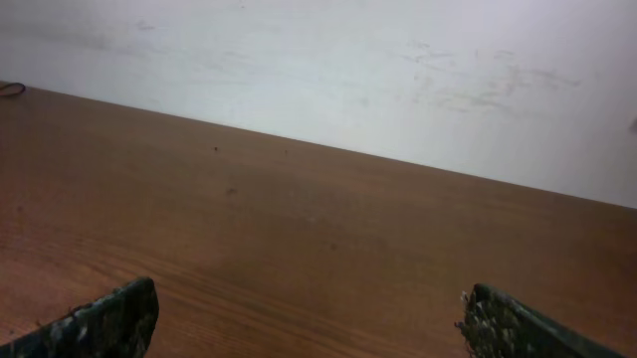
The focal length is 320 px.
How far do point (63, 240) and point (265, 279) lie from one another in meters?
0.225

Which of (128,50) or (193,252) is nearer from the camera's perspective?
(193,252)

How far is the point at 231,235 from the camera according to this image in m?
0.380

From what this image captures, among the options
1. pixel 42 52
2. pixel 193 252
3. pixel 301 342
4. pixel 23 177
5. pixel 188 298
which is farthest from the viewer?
pixel 42 52

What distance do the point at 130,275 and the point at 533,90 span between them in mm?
610

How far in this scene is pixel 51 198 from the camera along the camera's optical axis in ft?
1.332

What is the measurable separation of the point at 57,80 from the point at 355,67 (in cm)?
70.6

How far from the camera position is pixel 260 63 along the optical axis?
1.995ft

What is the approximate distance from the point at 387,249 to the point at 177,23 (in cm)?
56.8

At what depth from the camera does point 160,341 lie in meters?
0.259

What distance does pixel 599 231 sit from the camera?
1.544 feet

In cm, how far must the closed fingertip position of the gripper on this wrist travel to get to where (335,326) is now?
21.7

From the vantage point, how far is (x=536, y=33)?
1.557 feet

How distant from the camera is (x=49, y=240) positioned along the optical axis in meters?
0.343

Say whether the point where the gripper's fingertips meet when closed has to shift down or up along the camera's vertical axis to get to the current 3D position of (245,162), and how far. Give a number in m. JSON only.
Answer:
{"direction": "up", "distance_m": 0.061}

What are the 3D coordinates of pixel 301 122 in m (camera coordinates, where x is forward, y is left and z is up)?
(0.639, 0.029, 0.110)

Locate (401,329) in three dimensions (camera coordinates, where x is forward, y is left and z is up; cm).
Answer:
(29.1, -7.8, -13.7)

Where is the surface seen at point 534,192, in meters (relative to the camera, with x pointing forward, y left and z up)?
(0.559, -0.383, -0.025)

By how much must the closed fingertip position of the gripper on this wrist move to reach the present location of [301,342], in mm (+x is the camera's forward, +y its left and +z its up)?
(176, 12, -104)

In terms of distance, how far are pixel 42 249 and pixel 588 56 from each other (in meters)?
0.744

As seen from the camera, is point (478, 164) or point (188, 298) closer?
point (188, 298)

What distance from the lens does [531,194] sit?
1.805 feet

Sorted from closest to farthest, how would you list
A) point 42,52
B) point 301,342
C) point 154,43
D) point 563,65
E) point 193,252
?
1. point 301,342
2. point 193,252
3. point 563,65
4. point 154,43
5. point 42,52

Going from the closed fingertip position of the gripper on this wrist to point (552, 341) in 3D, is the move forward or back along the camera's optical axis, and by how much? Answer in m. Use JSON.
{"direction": "back", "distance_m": 0.032}

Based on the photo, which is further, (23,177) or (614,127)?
(614,127)

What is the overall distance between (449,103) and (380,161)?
6.06 inches

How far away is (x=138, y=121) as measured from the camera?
0.656m
